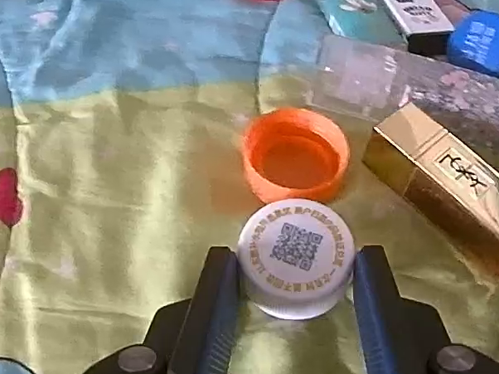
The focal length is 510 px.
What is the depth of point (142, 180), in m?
0.143
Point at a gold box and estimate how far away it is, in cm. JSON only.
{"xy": [495, 225], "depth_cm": 12.9}
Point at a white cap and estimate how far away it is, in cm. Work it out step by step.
Pixel: (297, 252)
Endpoints: (295, 199), (295, 319)
Size in the image = 319 − 199 = 120 px
Actual size ≈ 3.1 cm
Distance = focal length × actual size ÷ size in the image = 510 × 3.1 ÷ 120 = 13.2 cm
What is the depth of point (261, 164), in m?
0.150
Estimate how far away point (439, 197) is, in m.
0.140
